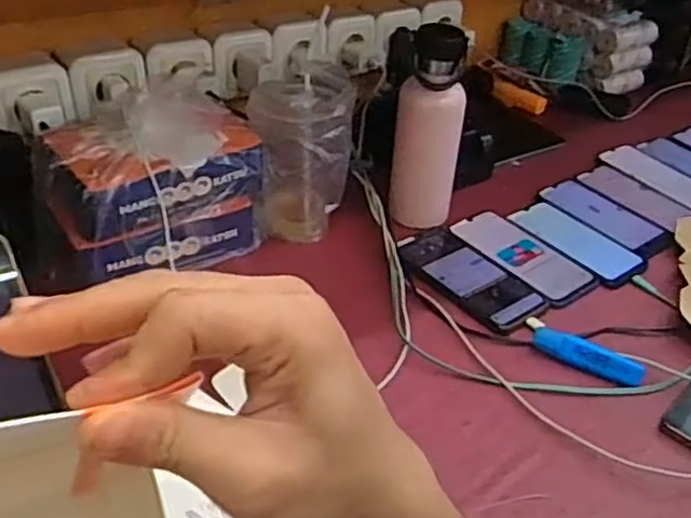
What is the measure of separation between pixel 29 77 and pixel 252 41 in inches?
10.37

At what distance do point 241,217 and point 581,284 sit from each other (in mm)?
368

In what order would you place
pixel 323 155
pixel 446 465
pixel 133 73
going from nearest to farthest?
pixel 446 465 → pixel 323 155 → pixel 133 73

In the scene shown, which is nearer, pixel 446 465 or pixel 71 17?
pixel 446 465

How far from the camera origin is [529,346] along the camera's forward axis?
2.229ft

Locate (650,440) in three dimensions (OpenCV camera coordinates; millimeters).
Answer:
(255, 152, 585)

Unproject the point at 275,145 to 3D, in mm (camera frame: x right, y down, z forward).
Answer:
(-68, -114, 753)

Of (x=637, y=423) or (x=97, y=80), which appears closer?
(x=637, y=423)

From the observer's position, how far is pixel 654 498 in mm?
542

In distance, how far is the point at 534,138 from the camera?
113.4 centimetres

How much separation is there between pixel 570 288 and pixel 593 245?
3.83 inches

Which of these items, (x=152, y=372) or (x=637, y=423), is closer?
(x=152, y=372)

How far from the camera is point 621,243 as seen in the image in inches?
33.26

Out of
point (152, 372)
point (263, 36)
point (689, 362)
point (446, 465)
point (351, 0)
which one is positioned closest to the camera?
point (152, 372)

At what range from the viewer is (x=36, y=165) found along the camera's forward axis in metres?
0.72

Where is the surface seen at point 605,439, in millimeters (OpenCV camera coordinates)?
(213, 148, 578)

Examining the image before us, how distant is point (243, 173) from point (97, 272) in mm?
167

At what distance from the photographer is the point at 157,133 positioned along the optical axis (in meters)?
0.70

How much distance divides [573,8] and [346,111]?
65.1 centimetres

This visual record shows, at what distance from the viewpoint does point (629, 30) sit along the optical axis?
1194mm

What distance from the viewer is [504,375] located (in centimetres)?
65.3

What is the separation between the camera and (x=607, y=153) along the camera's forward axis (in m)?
1.02

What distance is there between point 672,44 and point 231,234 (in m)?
0.87
